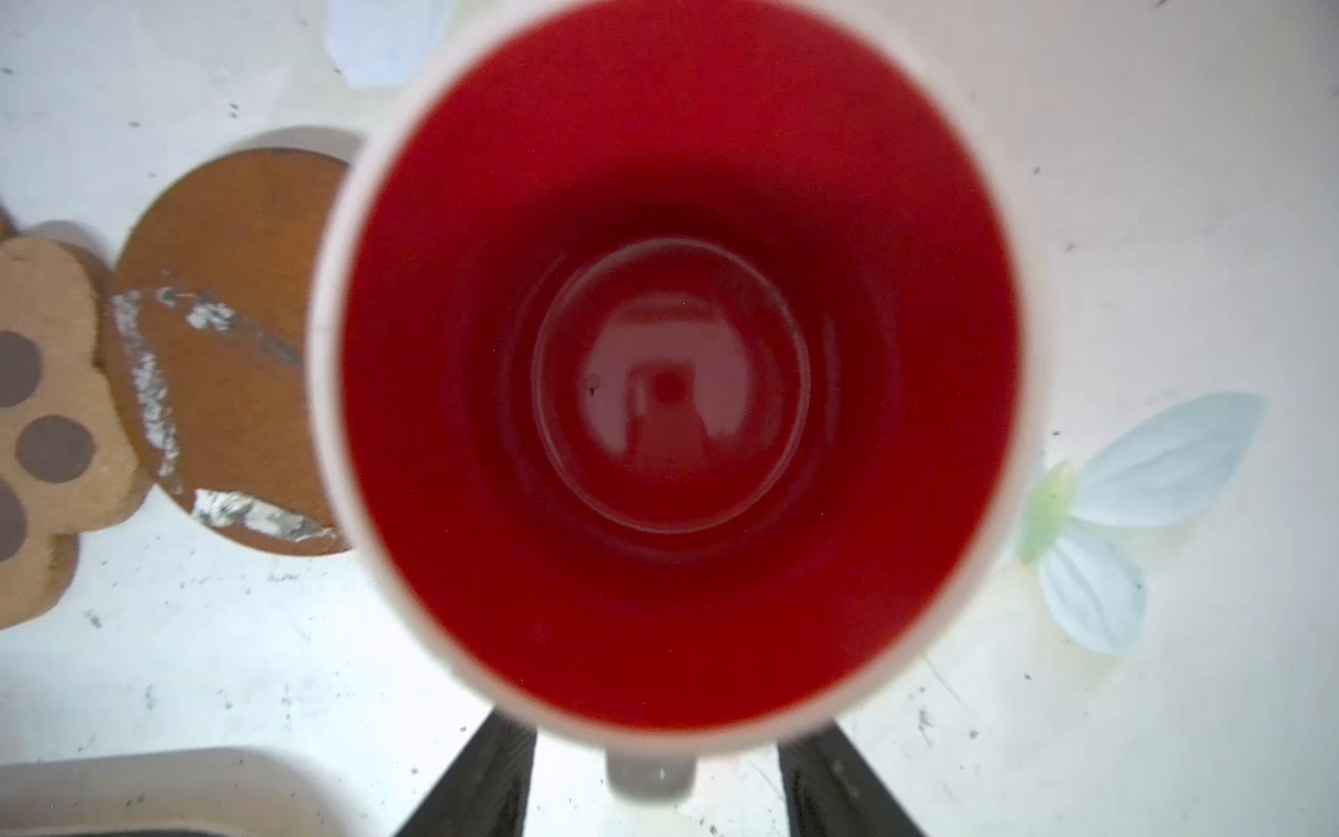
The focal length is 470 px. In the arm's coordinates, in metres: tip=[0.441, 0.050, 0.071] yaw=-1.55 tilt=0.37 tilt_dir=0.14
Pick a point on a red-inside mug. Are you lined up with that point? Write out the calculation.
Red-inside mug: at (676, 347)
Where the gripper would land: (659, 589)
Offset right in the picture ≈ 0.005 m
Offset up in the picture ≈ 0.071 m
Picture right, in the arm's axes = (cos(yaw), sin(yaw)) = (cos(-1.55), sin(-1.55)) = (0.021, -1.000)
Picture up, in the arm's axes = (-sin(yaw), cos(yaw)) = (1.000, 0.021)
Move = offset right · picture right + offset up · picture up = 0.005 · (0.021, -1.000) + 0.071 · (1.000, 0.021) = (0.071, -0.004) m
Goal = tip + move = (0.441, 0.050) + (0.071, -0.004) = (0.512, 0.046) m
Distance to move = √(0.071² + (-0.004)²) = 0.071 m
Lined up (within 0.02 m)? 0.071 ≥ 0.02, so no
